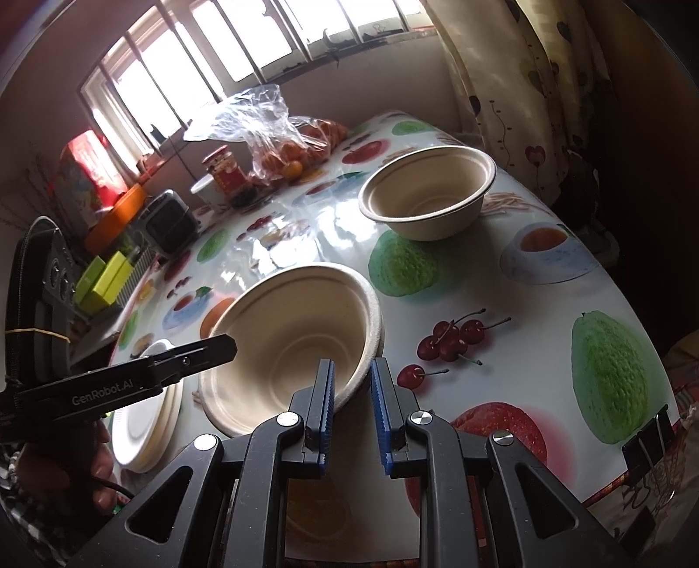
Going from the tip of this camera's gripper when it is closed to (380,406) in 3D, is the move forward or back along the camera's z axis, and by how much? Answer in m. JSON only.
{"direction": "back", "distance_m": 0.043}

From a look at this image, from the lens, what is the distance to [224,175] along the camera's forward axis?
1.519 feet

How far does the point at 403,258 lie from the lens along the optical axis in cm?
24.1

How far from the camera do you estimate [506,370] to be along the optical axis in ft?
0.469

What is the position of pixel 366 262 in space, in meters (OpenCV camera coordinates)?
(0.017, -0.033, 0.257)

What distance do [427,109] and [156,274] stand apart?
0.828 m

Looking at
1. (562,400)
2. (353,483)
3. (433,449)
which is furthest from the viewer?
(353,483)

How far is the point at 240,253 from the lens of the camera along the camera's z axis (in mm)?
379

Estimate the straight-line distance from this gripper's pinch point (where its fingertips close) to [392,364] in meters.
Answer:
0.061

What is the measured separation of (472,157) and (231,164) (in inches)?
17.91

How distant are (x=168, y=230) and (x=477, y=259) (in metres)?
0.589

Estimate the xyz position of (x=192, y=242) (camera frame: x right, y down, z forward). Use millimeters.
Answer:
(-358, -124, 531)

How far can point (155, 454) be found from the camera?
7.21 inches

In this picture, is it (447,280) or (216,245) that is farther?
(216,245)

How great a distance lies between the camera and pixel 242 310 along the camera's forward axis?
0.199 metres

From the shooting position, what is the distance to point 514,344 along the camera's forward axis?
5.86 inches

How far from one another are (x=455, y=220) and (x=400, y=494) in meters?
0.194

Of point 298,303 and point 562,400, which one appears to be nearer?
point 562,400

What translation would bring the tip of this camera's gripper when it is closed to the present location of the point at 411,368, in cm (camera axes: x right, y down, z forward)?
(4.1, 1.2, 4.5)

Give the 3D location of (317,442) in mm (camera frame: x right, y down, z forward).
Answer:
(-9, 43, 72)

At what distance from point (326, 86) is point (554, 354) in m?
0.740

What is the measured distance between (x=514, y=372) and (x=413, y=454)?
109 mm

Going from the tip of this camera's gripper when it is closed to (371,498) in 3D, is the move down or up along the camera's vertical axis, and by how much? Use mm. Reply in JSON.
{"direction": "down", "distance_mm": 85}

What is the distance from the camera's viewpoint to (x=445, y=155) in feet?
0.787

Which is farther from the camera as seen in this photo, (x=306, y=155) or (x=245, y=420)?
(x=306, y=155)

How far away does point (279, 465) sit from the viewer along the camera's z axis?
6.0 cm

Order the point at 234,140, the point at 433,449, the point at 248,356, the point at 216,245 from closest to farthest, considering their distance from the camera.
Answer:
1. the point at 433,449
2. the point at 248,356
3. the point at 216,245
4. the point at 234,140
